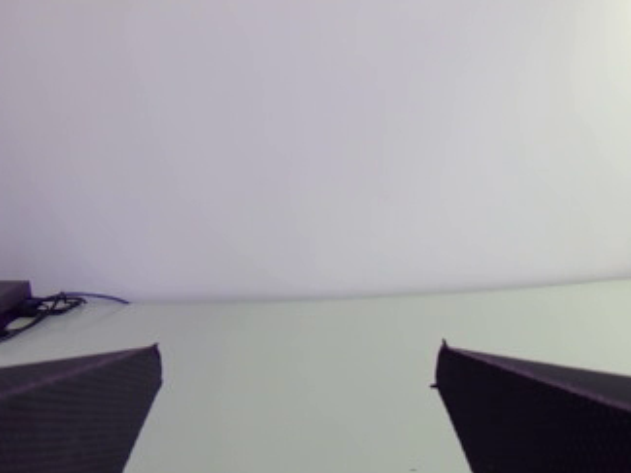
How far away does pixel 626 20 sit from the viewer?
2.411 ft

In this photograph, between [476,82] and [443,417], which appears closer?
[443,417]

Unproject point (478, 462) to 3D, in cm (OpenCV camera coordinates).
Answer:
(3.7, 5.0, 8.4)

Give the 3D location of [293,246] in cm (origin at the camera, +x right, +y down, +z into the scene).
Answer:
(-4.0, 1.7, 79.0)

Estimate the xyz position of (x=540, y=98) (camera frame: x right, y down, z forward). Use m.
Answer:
(0.445, -0.271, 0.762)

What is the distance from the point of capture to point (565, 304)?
2.310 ft

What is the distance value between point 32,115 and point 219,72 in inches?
15.16

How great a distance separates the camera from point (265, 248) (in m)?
0.788

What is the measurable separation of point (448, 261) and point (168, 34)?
666mm

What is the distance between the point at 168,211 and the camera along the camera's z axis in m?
0.765

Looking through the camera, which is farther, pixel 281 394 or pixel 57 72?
pixel 57 72

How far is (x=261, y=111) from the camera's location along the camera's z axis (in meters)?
0.742

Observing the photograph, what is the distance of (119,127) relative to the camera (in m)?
0.730

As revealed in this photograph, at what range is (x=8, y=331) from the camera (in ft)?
1.940

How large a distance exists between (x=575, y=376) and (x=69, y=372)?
0.295ft

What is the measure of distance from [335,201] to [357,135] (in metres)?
0.123

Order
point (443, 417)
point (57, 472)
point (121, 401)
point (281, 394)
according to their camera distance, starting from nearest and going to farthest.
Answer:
point (57, 472) < point (121, 401) < point (443, 417) < point (281, 394)

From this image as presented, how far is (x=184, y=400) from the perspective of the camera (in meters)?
0.449

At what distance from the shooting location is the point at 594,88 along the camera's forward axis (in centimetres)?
76.3

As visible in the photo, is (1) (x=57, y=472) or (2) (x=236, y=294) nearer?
(1) (x=57, y=472)

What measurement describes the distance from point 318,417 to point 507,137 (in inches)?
24.67

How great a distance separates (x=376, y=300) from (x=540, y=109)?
0.493 m

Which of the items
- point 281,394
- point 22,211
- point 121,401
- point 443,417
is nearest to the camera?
point 121,401
